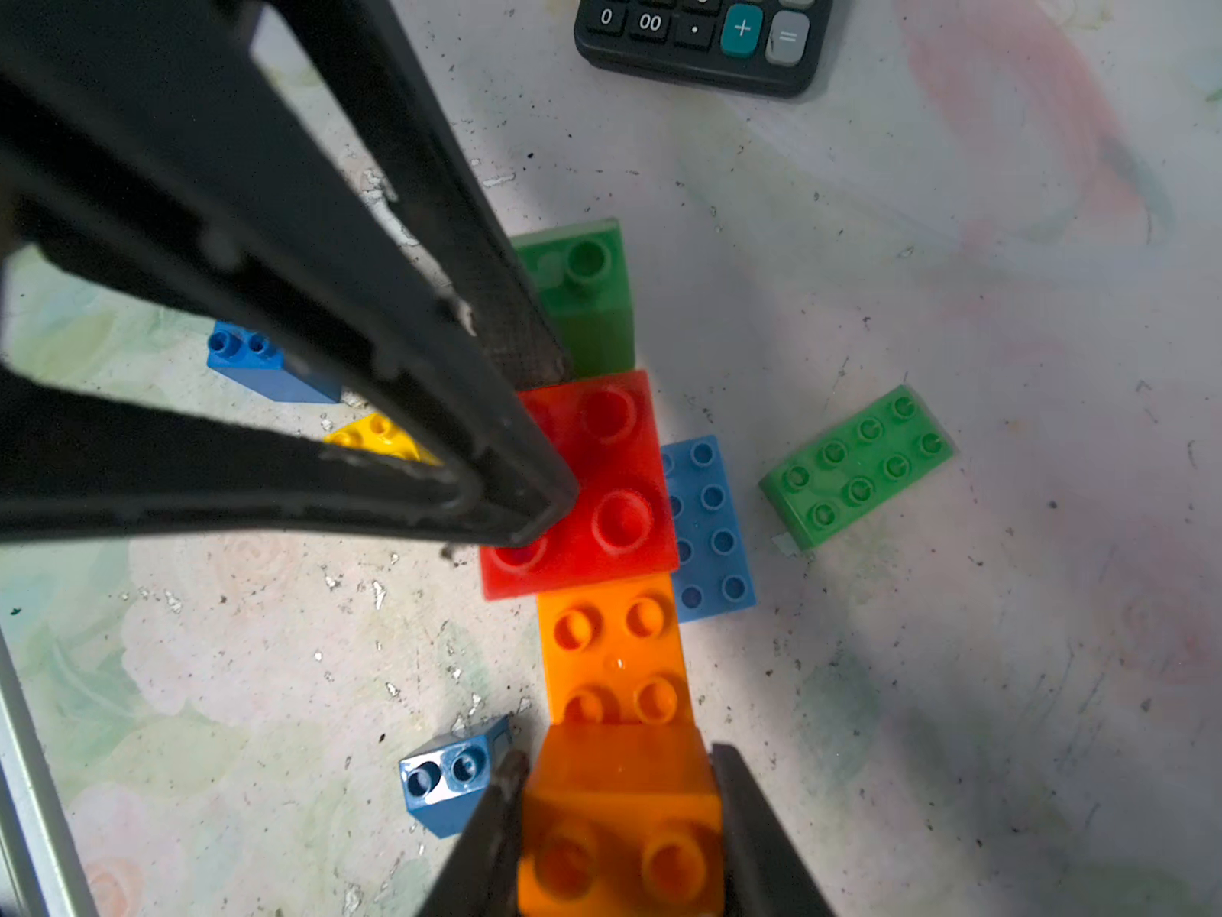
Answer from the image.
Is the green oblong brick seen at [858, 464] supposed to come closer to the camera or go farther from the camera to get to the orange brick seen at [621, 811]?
closer

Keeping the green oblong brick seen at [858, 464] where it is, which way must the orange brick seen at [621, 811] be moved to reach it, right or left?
right

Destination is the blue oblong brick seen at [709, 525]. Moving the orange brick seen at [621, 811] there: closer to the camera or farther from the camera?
farther

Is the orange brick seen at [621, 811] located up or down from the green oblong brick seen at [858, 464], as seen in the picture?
down

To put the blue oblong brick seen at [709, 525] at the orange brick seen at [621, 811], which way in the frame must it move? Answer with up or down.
down

